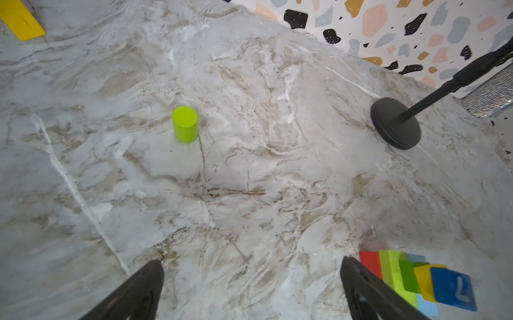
**Of two statements, 'the tower at <411, 279> is left of the centre' and 'the tower at <411, 279> is right of the centre', which is true, the second or the first?
[a] the first [b] the second**
[b]

**If the photo is rotated 90 degrees clockwise, which ends up farther left: the tower at <411, 279> or the lime green cylinder at <184, 124>?
[a] the lime green cylinder [b] the tower**
[b]

**To avoid crossing, the arm entering from the image's right edge should take which object, the lime green cylinder at <184, 124> or the tower at <411, 279>?
[a] the lime green cylinder [b] the tower**
[b]

